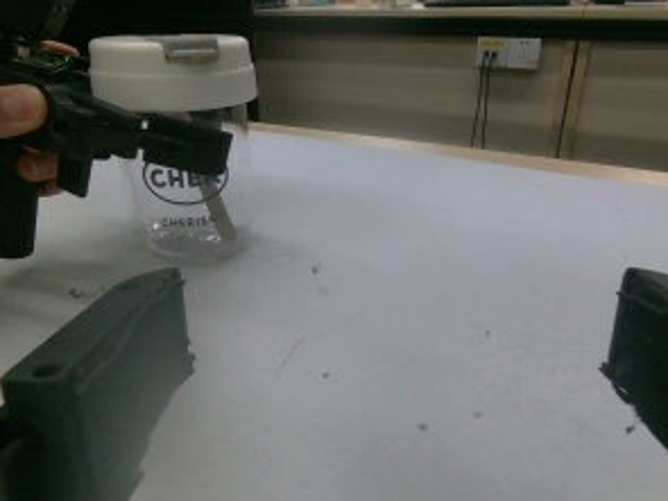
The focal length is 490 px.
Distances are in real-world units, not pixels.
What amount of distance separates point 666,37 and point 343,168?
4.044ft

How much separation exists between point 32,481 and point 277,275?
211mm

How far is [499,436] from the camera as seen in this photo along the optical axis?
0.17m

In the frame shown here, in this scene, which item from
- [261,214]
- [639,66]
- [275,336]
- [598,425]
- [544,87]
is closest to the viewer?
[598,425]

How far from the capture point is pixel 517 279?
26.5 cm

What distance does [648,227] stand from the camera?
0.31 meters

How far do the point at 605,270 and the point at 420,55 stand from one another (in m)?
1.36

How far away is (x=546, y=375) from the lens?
0.650 ft

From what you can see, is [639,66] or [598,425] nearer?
[598,425]

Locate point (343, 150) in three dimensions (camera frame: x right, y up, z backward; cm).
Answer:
(0.9, 9.6, -47.8)

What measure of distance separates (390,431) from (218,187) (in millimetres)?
160

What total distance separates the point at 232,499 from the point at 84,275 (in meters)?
0.18

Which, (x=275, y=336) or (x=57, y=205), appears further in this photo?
(x=57, y=205)

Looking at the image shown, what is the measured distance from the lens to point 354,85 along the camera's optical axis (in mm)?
1609

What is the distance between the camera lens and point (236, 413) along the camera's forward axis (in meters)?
0.19

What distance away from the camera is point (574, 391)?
0.623 feet

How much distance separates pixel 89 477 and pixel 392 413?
0.438 feet

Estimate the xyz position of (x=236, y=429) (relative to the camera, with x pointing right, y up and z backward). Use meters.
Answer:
(-0.035, -0.065, -0.180)

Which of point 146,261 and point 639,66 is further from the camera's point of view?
point 639,66

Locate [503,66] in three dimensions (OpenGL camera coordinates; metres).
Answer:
(0.485, 0.523, -1.388)

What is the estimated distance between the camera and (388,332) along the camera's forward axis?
0.748 feet

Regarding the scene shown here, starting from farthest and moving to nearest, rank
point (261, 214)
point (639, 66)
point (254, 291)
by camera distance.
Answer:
point (639, 66), point (261, 214), point (254, 291)

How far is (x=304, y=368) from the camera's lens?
207 mm
